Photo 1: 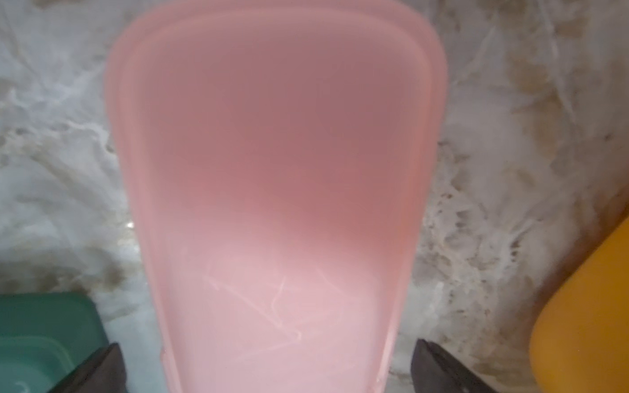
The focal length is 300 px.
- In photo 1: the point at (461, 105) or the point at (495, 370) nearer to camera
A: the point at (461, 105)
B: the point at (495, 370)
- A
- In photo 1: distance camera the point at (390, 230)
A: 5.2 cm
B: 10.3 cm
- B
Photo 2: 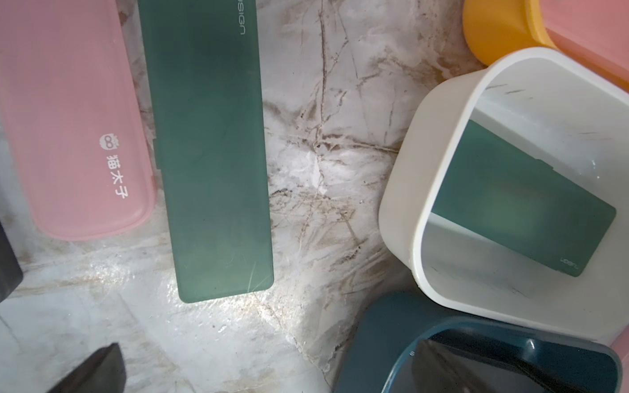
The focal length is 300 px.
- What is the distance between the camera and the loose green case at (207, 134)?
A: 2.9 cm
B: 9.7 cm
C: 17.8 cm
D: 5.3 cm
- C
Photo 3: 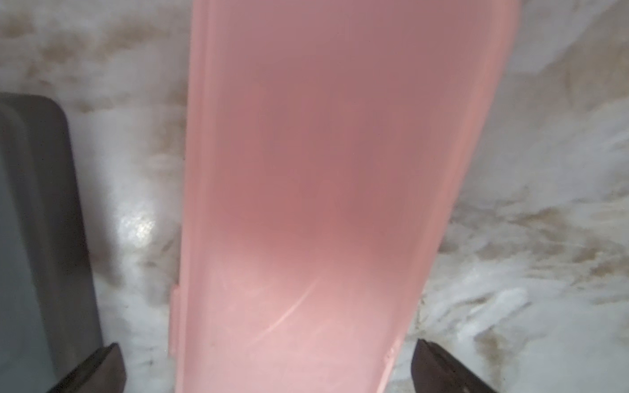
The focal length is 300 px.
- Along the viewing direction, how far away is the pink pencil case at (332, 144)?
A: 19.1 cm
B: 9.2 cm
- B
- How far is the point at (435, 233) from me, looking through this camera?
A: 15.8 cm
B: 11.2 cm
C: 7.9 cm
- B
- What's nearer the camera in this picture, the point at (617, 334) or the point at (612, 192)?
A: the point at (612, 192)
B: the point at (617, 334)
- A
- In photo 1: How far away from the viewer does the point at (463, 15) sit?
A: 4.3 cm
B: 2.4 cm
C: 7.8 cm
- C
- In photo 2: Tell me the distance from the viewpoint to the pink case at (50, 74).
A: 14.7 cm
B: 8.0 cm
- A
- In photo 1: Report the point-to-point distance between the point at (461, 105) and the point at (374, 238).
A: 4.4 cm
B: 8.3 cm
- A
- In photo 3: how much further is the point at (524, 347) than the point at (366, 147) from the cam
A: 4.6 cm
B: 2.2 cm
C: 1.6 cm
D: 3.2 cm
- A
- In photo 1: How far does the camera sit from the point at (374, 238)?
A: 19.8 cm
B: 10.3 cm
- B
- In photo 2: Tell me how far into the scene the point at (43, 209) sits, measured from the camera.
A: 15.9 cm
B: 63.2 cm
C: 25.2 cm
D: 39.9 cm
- A
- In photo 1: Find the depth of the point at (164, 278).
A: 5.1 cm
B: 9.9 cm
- B
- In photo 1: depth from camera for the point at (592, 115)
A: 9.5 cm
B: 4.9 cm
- A
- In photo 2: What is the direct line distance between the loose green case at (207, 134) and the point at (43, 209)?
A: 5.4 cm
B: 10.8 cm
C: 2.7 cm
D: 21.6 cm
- B
